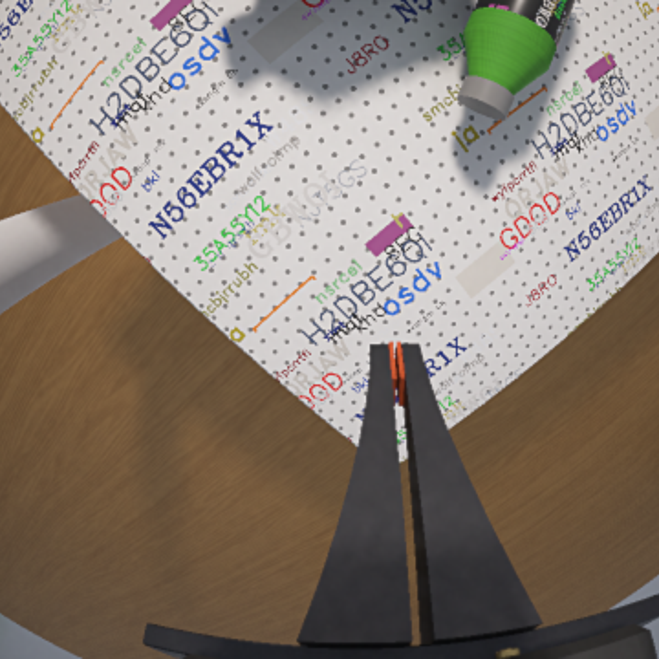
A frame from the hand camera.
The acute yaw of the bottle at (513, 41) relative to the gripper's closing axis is 66°.
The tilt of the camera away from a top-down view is 25°.
